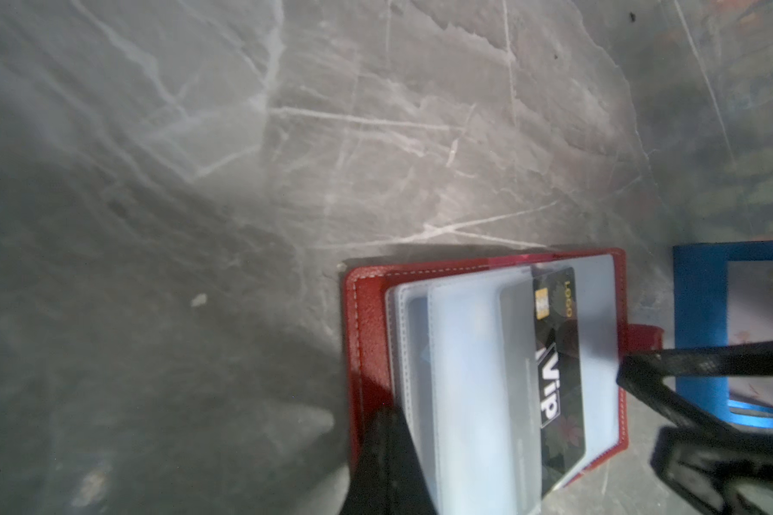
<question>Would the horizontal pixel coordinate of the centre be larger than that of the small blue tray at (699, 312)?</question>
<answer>no</answer>
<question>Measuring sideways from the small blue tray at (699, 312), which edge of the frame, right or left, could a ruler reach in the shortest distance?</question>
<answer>right</answer>
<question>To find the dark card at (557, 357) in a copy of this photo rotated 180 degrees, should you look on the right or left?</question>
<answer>left</answer>
